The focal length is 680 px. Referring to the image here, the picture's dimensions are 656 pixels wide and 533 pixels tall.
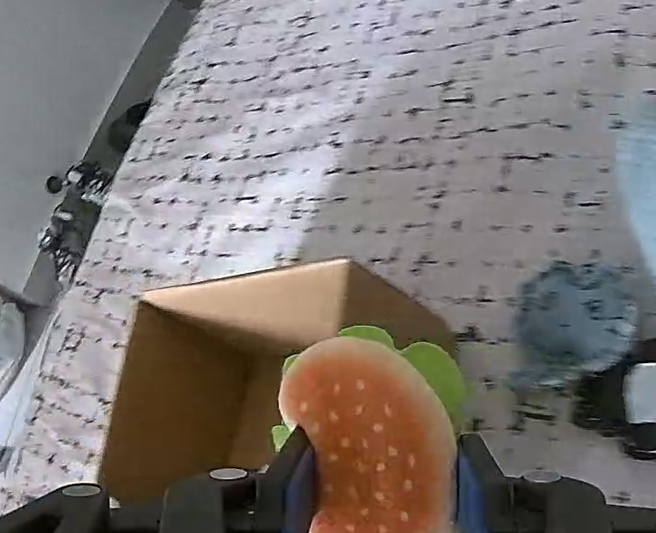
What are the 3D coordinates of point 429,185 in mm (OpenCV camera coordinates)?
(60, -48, 399)

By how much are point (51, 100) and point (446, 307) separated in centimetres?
142.1

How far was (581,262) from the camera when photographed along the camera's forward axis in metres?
0.32

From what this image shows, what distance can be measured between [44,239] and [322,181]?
1.10m

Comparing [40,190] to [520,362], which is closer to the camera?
[520,362]

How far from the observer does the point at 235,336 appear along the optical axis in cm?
38.7

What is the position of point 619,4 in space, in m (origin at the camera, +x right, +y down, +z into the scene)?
(0.177, -0.164, 0.370)

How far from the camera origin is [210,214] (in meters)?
0.52

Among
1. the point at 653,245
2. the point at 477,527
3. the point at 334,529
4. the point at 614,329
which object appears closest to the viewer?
the point at 477,527

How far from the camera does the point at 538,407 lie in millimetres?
299

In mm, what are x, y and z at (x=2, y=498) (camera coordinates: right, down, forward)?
(-278, 192, 503)

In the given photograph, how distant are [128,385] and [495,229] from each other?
0.704 ft

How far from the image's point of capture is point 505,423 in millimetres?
305

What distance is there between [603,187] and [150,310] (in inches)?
9.94

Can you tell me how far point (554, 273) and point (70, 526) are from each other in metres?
0.27

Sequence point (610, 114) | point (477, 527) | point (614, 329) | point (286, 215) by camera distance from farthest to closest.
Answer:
point (286, 215)
point (610, 114)
point (614, 329)
point (477, 527)

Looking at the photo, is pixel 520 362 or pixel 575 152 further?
pixel 575 152

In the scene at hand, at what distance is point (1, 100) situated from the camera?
1394 millimetres

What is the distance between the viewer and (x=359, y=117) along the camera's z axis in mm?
468

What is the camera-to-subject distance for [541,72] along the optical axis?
0.38m

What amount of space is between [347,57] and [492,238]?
0.23 metres

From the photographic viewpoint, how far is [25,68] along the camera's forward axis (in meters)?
1.44
